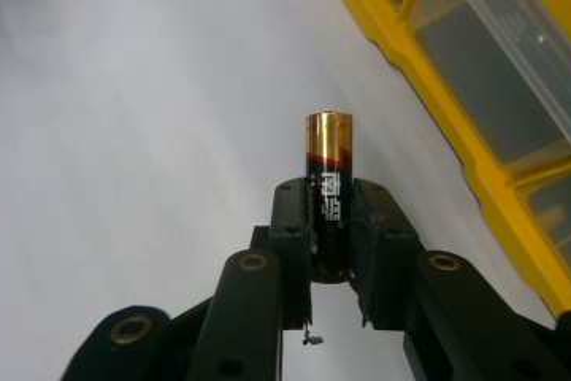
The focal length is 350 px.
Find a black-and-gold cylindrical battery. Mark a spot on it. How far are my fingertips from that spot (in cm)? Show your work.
Where the fingertips would meet: at (321, 210), depth ≈ 11.2 cm
Black-and-gold cylindrical battery: at (329, 124), depth ≈ 8.6 cm
Forward = object depth − fingertip depth = 8.6 − 11.2 = -2.6 cm
Right of the fingertips ≈ 0.0 cm
Down from the fingertips ≈ -2.3 cm
Straight-line distance = √(forward² + right² + down²) = √((-2.6)² + 0.0² + (-2.3)²) = 3.5 cm
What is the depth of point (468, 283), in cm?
6.2
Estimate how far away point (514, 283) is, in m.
0.214
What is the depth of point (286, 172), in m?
0.228
